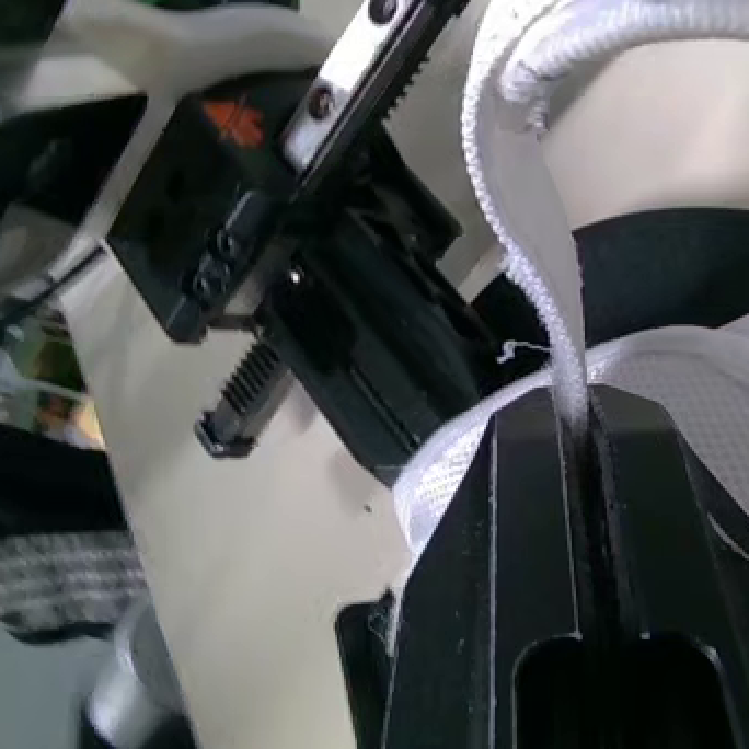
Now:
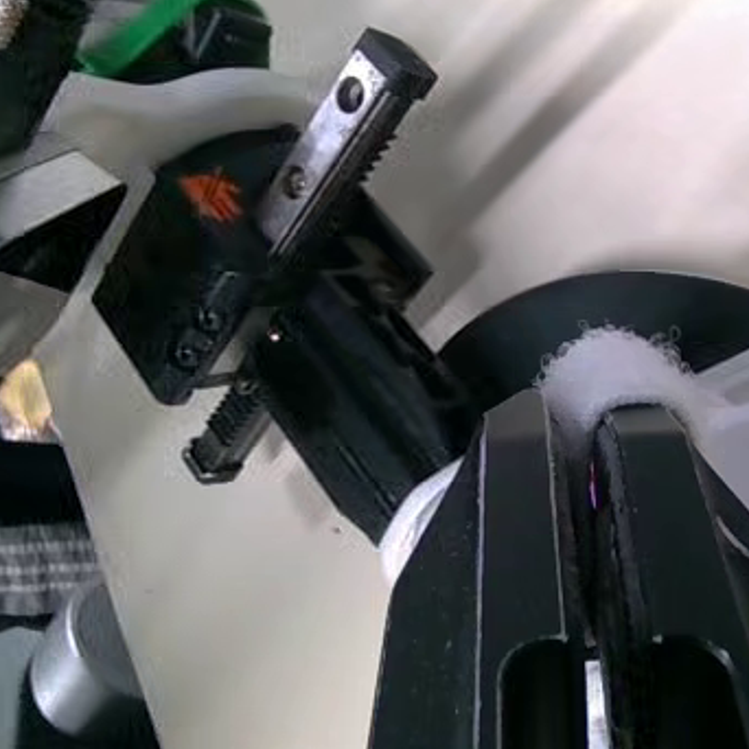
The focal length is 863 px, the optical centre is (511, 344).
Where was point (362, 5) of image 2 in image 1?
out of view
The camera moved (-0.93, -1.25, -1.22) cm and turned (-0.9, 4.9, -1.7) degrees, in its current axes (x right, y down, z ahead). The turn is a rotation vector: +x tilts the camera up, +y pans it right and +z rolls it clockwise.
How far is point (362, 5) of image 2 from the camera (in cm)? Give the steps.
In image 1: out of view, so can't triangulate
Estimated depth ≈ 27.3 cm
